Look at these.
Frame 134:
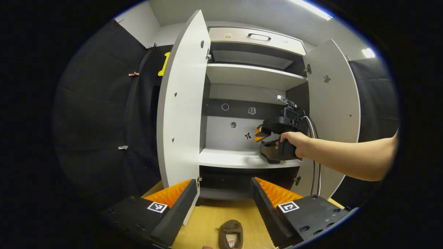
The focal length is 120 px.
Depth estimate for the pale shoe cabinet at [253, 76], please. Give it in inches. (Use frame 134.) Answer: The camera is 20.0 inches from the pale shoe cabinet at [253, 76].
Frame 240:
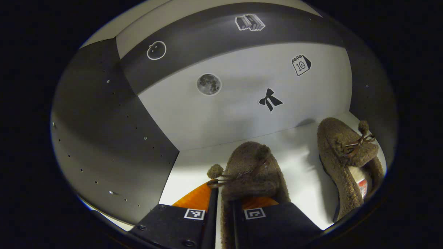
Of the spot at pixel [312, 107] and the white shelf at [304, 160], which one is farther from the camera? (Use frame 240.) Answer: I think the spot at pixel [312, 107].
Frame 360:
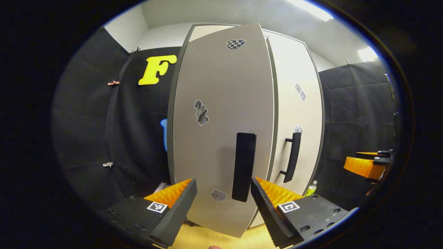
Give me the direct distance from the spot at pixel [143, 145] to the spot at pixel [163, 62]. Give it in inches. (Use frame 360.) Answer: It's about 31.3 inches.
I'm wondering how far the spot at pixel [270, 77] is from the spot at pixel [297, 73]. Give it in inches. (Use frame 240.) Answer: My estimate is 2.1 inches.
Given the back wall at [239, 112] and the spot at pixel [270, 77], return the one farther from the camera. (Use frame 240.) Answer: The back wall at [239, 112] is further away.
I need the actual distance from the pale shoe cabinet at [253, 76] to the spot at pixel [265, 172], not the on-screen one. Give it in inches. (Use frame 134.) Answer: Straight line: 26.1 inches.
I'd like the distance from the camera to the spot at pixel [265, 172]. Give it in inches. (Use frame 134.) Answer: Close to 26.3 inches.
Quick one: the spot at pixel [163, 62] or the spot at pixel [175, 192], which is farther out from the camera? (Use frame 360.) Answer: The spot at pixel [163, 62] is more distant.
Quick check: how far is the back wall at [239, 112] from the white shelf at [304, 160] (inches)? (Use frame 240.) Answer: Roughly 6.3 inches in a straight line.
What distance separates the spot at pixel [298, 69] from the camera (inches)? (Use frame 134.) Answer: Estimated at 17.6 inches.
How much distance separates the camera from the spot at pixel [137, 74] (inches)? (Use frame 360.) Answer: The spot at pixel [137, 74] sits about 27.4 inches away.
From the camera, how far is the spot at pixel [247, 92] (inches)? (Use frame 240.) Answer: I'd say 7.5 inches.
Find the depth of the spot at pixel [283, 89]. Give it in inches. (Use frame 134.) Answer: Approximately 25.9 inches.
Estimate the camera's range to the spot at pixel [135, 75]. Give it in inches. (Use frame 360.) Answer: The spot at pixel [135, 75] sits about 27.0 inches away.
